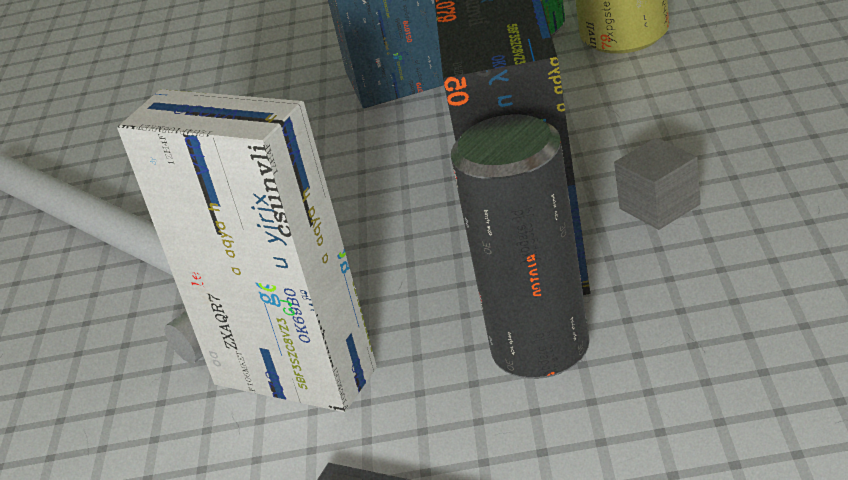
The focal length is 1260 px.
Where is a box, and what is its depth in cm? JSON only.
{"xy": [252, 243], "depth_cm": 61.6}
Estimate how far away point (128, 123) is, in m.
0.608
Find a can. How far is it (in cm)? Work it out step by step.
Position in the image: (522, 244)
Opposite edges: (501, 116), (539, 378)
Size in the image = √((539 - 501)² + (378 - 116)²) = 265 px
True size ≈ 13.8 cm
Depth = focal length · true size / size in the image = 1260 · 13.8 / 265 = 65.6 cm
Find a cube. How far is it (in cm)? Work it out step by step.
Position in the image: (657, 183)
Opposite edges: (619, 205), (697, 160)
Size in the image = √((697 - 619)² + (205 - 160)²) = 90 px
True size ≈ 5.5 cm
Depth = focal length · true size / size in the image = 1260 · 5.5 / 90 = 77.0 cm
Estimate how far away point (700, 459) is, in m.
0.594
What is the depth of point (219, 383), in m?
0.702
